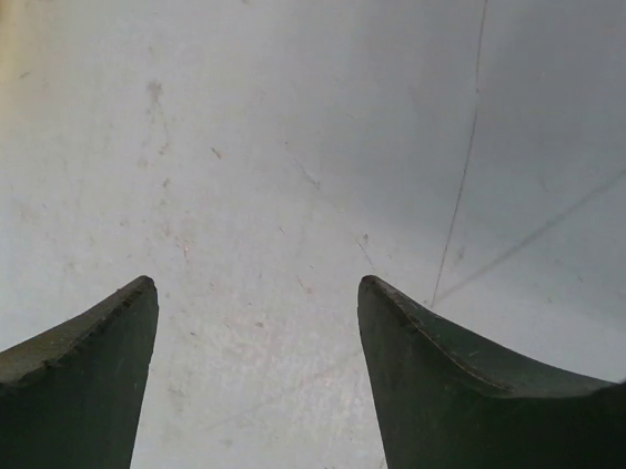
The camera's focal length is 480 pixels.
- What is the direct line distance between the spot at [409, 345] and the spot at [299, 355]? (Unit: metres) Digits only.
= 0.134
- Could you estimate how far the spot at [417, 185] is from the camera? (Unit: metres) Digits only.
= 0.202
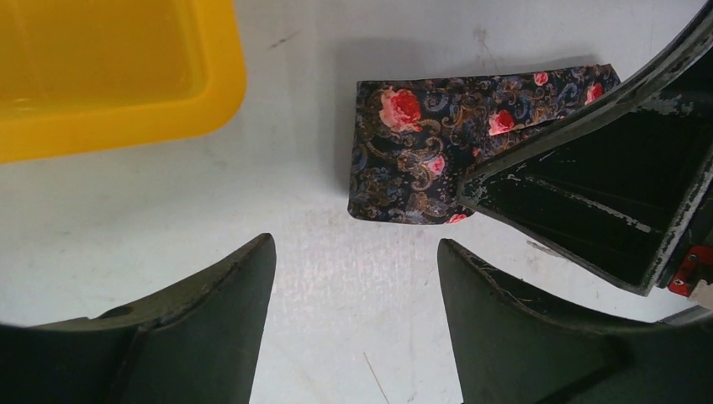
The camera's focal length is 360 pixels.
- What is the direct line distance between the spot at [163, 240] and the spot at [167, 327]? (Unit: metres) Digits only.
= 0.120
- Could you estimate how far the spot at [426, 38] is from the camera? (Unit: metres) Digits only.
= 0.205
